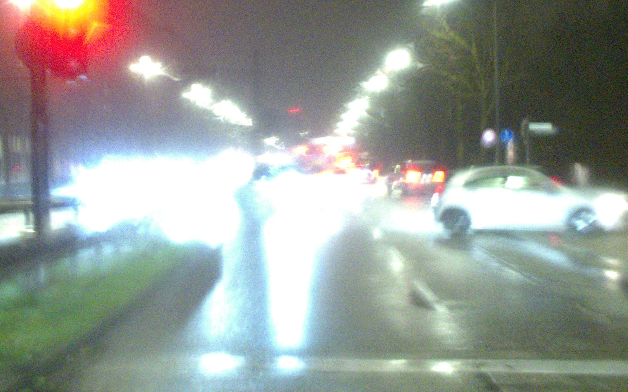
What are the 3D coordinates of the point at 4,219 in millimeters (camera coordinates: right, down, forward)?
(-5387, 478, 19614)

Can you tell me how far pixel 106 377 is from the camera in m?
8.26

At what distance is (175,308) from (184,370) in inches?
141

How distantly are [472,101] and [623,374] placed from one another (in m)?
48.2

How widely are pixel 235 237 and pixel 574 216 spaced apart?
6.99 m

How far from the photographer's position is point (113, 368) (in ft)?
28.1

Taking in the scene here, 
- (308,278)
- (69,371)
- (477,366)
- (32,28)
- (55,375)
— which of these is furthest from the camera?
(308,278)

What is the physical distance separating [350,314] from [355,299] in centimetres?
117

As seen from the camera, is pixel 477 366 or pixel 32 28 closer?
pixel 477 366

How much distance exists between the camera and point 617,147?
64.9 m

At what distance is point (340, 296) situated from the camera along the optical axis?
13.5 m

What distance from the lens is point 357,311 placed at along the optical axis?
12.2 m

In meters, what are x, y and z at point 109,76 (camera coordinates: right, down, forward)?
(-2.20, -1.25, 12.18)

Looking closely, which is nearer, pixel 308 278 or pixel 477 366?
pixel 477 366

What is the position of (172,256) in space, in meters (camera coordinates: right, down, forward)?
(-2.01, 0.92, 16.14)

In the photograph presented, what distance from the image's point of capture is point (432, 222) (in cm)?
2435

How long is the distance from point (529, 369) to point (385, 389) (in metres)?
1.40

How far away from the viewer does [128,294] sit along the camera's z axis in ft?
39.3

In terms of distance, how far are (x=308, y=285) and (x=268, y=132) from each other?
34667mm

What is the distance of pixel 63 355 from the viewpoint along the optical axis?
8437mm

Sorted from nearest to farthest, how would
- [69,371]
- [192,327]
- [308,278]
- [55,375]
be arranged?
[55,375] < [69,371] < [192,327] < [308,278]

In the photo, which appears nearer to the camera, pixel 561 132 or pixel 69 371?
pixel 69 371

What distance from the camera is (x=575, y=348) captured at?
31.8 ft
